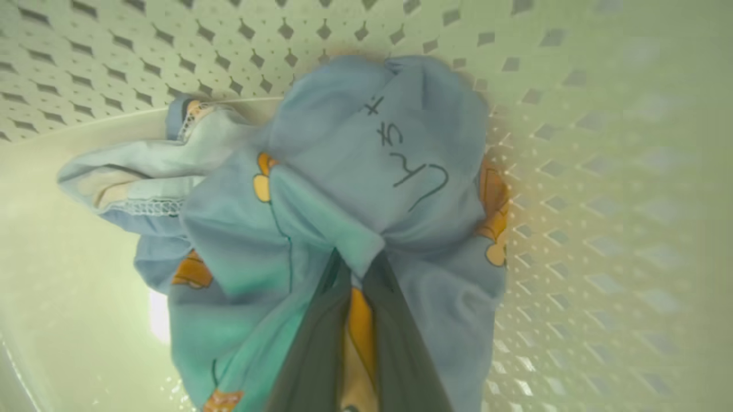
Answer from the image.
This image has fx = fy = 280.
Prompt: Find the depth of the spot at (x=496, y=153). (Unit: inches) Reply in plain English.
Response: The spot at (x=496, y=153) is at a depth of 5.9 inches.

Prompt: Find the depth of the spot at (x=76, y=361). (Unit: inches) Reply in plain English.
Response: The spot at (x=76, y=361) is at a depth of 5.5 inches.

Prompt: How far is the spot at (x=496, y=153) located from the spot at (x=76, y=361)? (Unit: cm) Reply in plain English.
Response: The vector from the spot at (x=496, y=153) to the spot at (x=76, y=361) has a length of 25.0 centimetres.

